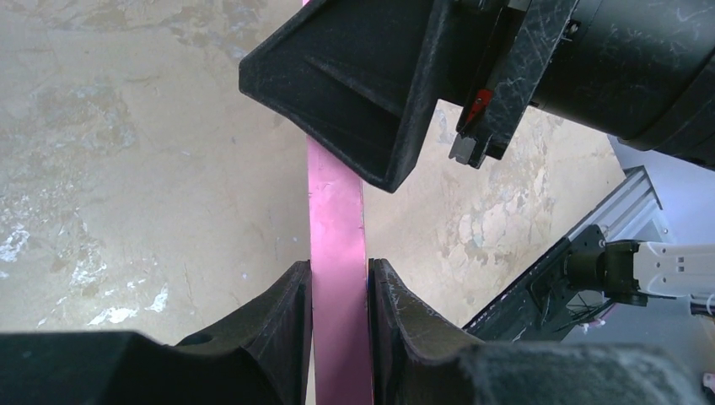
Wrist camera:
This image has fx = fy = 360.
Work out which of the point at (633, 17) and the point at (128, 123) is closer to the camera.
That's the point at (633, 17).
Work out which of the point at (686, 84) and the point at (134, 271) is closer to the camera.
That's the point at (686, 84).
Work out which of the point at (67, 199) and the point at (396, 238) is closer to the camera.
That's the point at (67, 199).
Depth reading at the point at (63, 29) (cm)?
Approximately 36.7 cm.
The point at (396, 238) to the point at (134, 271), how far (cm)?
They're about 30.6 cm apart.
